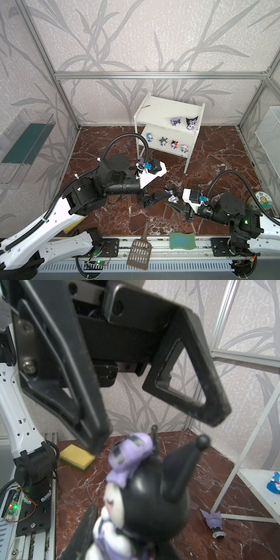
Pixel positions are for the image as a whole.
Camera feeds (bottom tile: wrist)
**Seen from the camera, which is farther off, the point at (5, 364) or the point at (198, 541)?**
Probably the point at (198, 541).

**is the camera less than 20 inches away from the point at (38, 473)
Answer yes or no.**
yes

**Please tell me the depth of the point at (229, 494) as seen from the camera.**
Approximately 22.4 inches.

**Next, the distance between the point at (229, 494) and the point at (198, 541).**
I get 8.8 inches.

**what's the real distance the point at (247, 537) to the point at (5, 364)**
That's roughly 27.7 inches.

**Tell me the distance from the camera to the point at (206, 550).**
Roughly 15.5 inches.

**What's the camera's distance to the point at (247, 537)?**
Approximately 17.6 inches.

